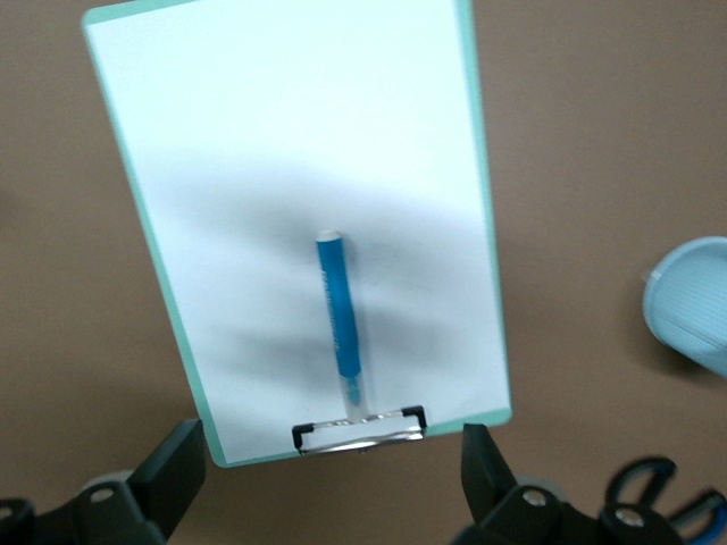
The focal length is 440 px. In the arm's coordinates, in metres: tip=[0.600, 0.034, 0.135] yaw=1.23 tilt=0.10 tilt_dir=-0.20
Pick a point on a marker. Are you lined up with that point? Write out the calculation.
Marker: pixel (339, 319)
Going straight down, the gripper lands at: (344, 324)
Offset right in the picture ≈ -0.003 m
Offset up in the picture ≈ 0.003 m
Picture right, in the arm's axes = (cos(yaw), sin(yaw)) = (cos(1.23), sin(1.23)) = (0.334, 0.942)
Picture up, in the arm's axes = (-sin(yaw), cos(yaw)) = (-0.942, 0.334)
Move = offset right × picture right + offset up × picture up = -0.003 × (0.334, 0.942) + 0.003 × (-0.942, 0.334) = (-0.004, -0.002) m
New position = tip + move = (0.600, 0.034) + (-0.004, -0.002) = (0.596, 0.032) m
Distance to move = √((-0.004)² + (-0.002)²) = 0.004 m
Lined up (within 0.02 m)? 0.004 < 0.02, so yes
